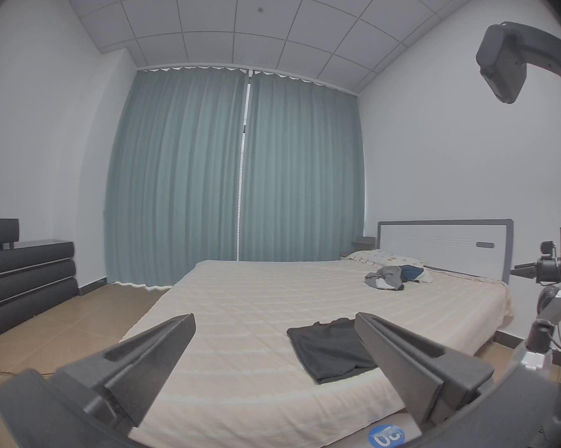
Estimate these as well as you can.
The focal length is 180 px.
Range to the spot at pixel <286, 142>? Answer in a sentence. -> The camera is 2.1 m from the spot at pixel <286, 142>.
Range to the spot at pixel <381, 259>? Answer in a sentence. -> The camera is 1.5 m from the spot at pixel <381, 259>.
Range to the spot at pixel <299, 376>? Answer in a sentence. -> The camera is 0.3 m from the spot at pixel <299, 376>.
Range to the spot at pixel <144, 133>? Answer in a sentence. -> The camera is 1.6 m from the spot at pixel <144, 133>.
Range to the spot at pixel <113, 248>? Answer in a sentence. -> The camera is 1.5 m from the spot at pixel <113, 248>.
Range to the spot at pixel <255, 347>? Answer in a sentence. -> The camera is 0.4 m from the spot at pixel <255, 347>.
